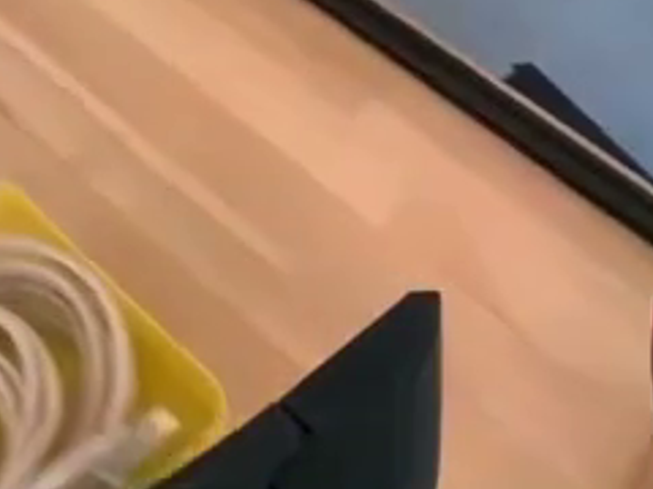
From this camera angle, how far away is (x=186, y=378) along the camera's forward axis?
0.47 m

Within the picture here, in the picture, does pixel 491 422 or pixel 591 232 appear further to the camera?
pixel 591 232

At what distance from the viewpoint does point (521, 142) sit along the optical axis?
1.828ft

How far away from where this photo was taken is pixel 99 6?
624 mm

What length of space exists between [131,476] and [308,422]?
42.4 cm

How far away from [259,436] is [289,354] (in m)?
0.45

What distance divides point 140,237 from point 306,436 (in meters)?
0.49

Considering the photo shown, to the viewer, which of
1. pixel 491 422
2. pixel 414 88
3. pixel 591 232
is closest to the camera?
pixel 491 422

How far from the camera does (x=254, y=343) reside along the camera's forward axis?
0.52 m

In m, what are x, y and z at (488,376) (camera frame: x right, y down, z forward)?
(0.093, 0.075, 0.502)

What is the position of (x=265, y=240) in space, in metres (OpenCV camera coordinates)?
(-0.034, -0.003, 0.545)

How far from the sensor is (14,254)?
0.49m

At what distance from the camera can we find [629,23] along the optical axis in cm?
161.9

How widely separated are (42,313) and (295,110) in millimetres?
196

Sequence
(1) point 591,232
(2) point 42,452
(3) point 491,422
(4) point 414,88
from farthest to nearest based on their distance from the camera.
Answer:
(4) point 414,88 → (1) point 591,232 → (3) point 491,422 → (2) point 42,452

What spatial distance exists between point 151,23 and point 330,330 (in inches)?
9.95

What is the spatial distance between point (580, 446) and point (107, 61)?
1.269 ft

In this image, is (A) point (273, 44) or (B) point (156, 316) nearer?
(B) point (156, 316)

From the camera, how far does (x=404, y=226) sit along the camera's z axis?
544 mm

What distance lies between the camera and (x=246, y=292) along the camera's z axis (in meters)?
0.53

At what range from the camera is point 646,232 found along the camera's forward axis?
0.53 metres

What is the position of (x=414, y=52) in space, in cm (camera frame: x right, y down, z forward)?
(6.0, -12.9, 58.4)

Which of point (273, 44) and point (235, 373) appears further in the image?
point (273, 44)
